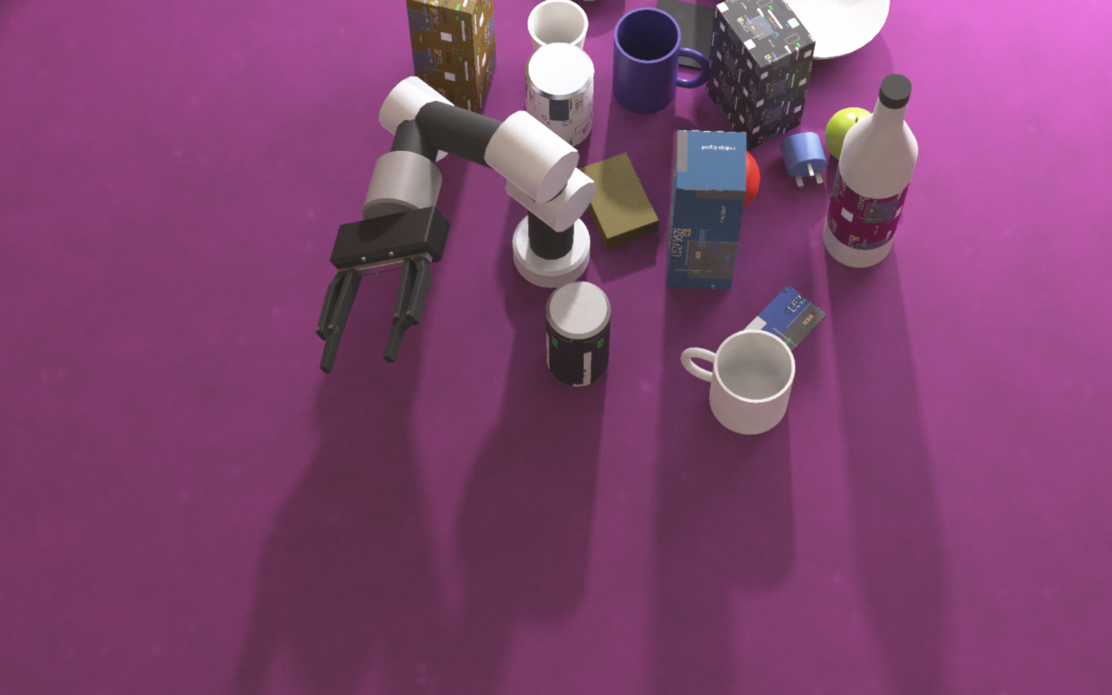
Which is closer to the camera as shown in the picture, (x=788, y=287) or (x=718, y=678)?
(x=718, y=678)

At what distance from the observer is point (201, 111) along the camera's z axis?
2391 millimetres

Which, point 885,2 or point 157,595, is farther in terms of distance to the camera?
point 885,2

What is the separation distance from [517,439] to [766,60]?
476 millimetres

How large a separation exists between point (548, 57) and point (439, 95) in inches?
5.56

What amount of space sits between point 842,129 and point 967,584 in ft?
1.70

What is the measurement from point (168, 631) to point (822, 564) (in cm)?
66.4

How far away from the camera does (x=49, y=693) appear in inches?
82.49

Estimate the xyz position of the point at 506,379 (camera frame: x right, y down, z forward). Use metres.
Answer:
(-0.053, 0.034, 2.243)

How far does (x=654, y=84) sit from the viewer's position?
2.33 m

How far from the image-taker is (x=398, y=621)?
2126 mm

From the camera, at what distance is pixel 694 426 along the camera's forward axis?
221.8 centimetres

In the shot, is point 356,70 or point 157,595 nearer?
point 157,595

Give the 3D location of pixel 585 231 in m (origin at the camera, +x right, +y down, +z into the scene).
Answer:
(0.031, -0.125, 2.282)

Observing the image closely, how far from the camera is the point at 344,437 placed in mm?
2215

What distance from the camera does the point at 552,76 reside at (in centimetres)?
227.9

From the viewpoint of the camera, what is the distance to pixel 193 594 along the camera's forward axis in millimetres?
2140

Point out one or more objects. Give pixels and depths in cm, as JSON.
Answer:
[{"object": "box", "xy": [619, 201], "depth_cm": 230.9}]
